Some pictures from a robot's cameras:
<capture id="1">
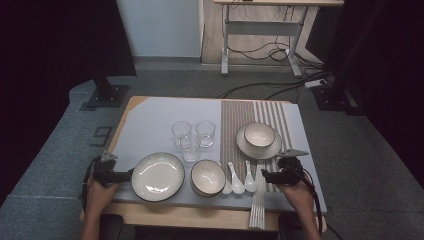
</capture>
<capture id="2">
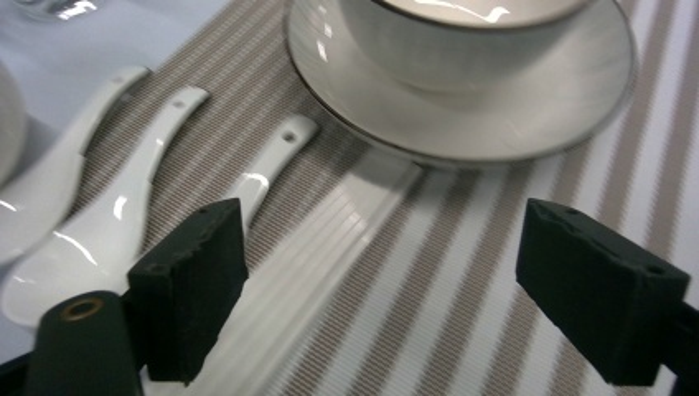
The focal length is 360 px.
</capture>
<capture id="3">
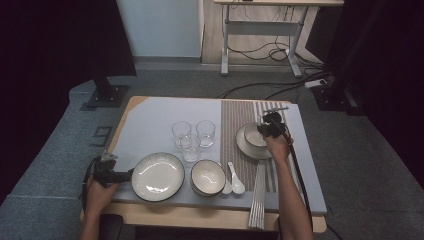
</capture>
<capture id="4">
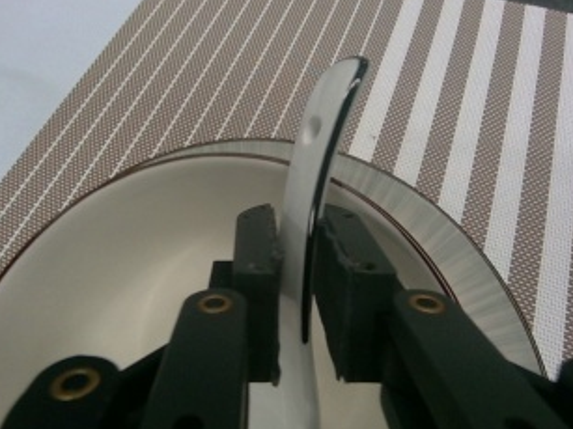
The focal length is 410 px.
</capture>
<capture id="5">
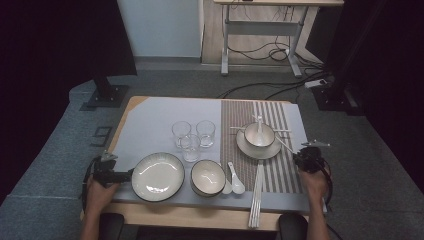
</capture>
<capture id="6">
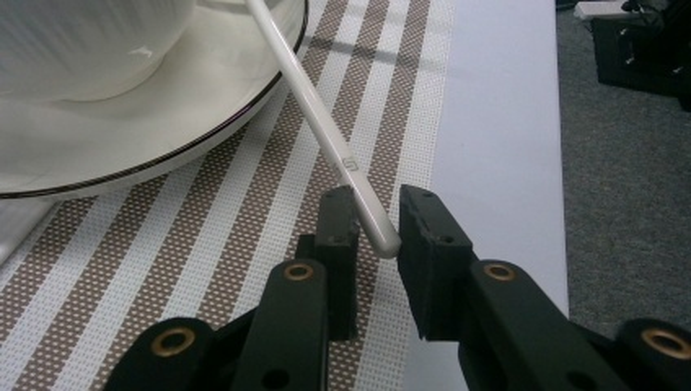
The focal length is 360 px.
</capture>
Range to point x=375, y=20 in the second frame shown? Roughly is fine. 139 mm
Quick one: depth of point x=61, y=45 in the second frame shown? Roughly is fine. 228 mm
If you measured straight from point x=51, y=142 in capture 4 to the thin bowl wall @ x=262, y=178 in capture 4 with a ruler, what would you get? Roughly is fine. 156 mm
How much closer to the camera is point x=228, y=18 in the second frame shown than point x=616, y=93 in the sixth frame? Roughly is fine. 811 mm
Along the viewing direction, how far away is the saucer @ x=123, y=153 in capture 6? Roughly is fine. 138 mm
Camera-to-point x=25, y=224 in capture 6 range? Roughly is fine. 127 mm
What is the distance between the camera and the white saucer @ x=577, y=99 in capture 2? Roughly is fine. 186 mm
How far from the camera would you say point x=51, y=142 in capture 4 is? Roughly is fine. 198 mm
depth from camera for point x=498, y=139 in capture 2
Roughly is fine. 183 mm
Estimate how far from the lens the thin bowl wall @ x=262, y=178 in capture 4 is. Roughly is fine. 96 mm
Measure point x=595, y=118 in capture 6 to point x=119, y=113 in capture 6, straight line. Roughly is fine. 1192 mm
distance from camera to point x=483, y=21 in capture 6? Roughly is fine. 196 mm
